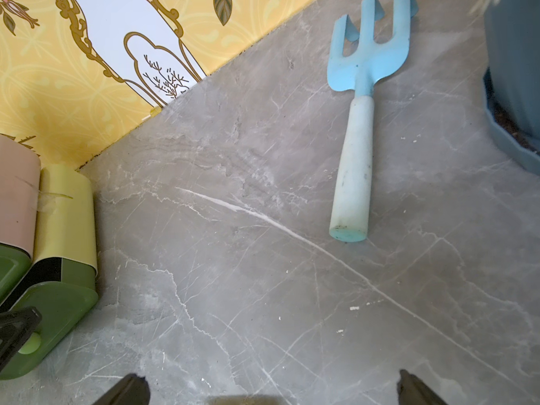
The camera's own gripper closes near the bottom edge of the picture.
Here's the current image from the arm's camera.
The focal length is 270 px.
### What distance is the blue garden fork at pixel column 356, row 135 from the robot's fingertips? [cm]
17.2

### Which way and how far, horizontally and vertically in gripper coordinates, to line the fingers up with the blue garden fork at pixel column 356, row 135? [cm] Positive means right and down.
6.7, -6.3

